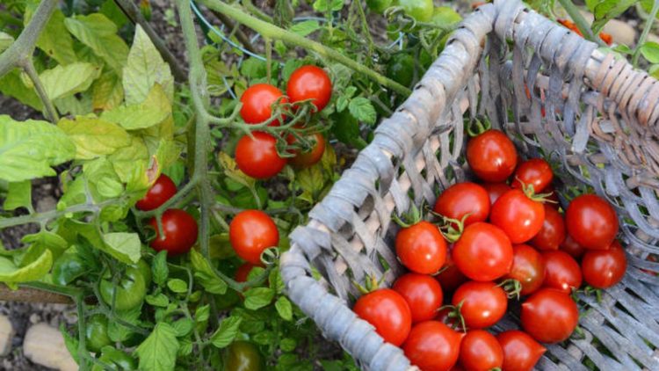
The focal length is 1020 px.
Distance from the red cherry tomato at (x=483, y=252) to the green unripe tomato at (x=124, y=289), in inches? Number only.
9
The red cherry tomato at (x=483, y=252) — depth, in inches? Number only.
25
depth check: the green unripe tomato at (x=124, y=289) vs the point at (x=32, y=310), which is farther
point at (x=32, y=310)
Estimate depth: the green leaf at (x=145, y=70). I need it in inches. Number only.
26
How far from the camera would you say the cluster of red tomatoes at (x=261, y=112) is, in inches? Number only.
25
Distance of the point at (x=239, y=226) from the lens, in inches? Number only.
25
